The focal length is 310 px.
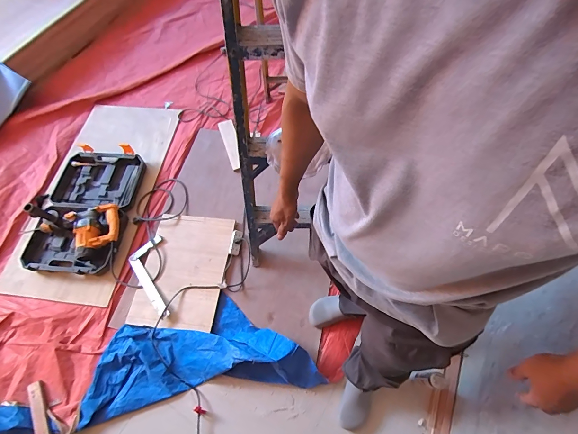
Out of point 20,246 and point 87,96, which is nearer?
point 20,246

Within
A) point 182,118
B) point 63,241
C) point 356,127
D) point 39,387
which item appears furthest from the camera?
point 182,118

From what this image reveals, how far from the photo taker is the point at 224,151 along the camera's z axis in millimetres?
1621

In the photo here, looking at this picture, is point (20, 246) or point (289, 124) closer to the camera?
point (289, 124)

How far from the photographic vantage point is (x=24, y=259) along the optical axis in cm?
126.7

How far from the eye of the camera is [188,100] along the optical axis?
5.710 feet

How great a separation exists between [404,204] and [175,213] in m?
1.326

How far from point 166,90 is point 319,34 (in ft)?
5.924

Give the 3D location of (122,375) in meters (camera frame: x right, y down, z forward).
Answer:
(-0.611, 0.579, 1.126)

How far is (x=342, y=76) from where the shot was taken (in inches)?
9.30

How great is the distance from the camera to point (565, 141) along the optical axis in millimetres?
151

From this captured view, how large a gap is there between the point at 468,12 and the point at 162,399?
4.383ft

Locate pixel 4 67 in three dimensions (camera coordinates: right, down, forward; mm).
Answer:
(-1484, -775, 1598)

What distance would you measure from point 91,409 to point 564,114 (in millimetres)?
1413

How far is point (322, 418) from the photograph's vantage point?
1063 mm

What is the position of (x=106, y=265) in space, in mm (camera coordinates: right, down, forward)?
(-790, 210, 1327)

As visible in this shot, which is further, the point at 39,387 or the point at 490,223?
the point at 39,387

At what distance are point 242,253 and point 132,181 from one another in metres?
0.678

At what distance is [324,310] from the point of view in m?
1.164

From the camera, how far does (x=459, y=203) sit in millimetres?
217

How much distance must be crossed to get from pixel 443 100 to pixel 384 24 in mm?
60

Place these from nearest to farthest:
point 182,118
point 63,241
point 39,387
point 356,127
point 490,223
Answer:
point 490,223
point 356,127
point 39,387
point 63,241
point 182,118

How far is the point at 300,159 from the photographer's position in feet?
1.932
